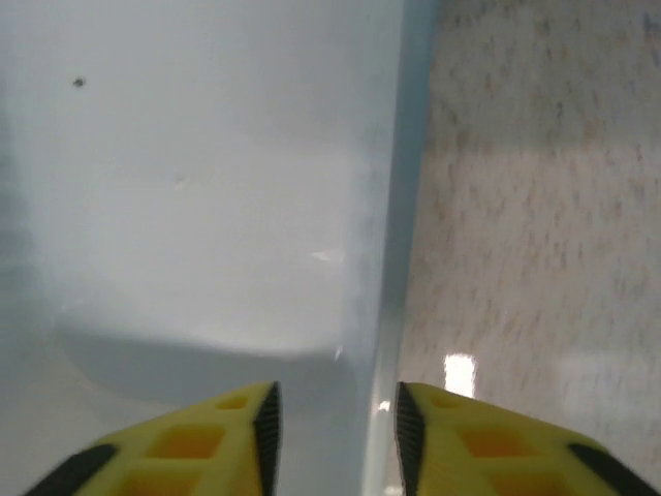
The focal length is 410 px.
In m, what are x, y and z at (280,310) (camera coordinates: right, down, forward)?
(-0.021, 0.024, 0.165)

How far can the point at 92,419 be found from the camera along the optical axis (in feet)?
0.65

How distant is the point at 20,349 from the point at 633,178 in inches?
9.84

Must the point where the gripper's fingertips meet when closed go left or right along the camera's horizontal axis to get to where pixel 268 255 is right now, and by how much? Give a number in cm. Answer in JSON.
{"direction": "left", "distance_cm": 2.6}

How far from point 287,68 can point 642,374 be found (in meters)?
0.18

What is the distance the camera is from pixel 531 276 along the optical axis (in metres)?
0.15

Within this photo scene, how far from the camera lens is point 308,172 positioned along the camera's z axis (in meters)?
0.15

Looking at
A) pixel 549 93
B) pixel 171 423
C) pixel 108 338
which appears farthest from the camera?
pixel 108 338

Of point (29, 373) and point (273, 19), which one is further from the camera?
point (29, 373)

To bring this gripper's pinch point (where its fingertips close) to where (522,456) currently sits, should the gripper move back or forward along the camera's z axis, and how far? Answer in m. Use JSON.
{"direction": "back", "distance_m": 0.031}

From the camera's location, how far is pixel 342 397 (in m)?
0.17

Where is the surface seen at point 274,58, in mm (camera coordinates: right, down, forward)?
(-20, -65, 136)

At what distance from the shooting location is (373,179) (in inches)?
5.70

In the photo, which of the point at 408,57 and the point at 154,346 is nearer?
the point at 408,57

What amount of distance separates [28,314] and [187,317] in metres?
0.07

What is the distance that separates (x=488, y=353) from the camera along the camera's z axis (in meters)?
0.16

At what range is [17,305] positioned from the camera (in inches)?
6.52

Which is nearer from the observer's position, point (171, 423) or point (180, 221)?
point (171, 423)

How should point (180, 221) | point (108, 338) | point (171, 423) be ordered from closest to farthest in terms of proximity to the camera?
point (171, 423)
point (180, 221)
point (108, 338)

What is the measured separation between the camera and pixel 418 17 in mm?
128

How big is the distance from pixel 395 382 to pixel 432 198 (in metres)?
0.08

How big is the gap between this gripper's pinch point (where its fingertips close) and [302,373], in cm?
8.3

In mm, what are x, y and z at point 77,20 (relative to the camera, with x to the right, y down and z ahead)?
(-89, -81, 139)

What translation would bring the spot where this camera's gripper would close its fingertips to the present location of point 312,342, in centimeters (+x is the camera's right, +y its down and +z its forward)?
(-1.0, 0.3, 7.4)

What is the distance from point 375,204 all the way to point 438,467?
9.7cm

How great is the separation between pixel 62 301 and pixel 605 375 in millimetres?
229

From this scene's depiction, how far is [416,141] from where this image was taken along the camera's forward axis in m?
0.14
